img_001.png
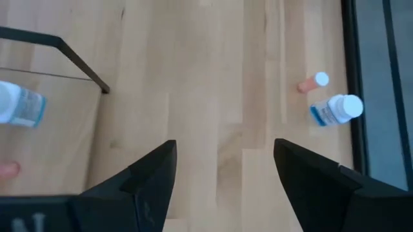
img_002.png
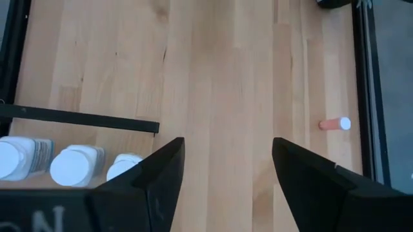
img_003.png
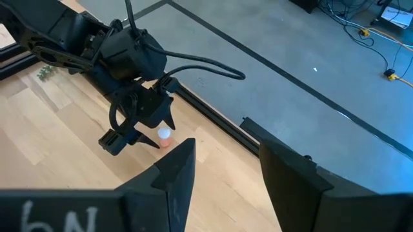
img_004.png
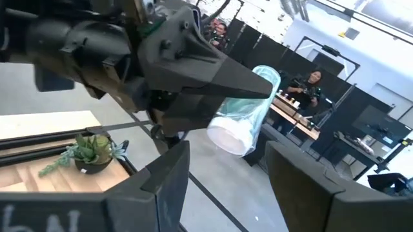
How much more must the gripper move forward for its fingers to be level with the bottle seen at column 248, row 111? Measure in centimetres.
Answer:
About 2.5 cm.
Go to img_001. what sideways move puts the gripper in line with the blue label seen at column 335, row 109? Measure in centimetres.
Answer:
22.0 cm to the right, approximately.
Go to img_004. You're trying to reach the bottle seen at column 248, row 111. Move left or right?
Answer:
Right, I think.
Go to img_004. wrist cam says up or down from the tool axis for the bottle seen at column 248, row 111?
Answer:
Needs to go up.
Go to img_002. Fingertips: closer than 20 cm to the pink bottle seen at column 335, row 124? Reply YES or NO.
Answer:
NO
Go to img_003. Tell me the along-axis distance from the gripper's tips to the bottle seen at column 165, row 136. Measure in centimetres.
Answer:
30.2 cm ahead.
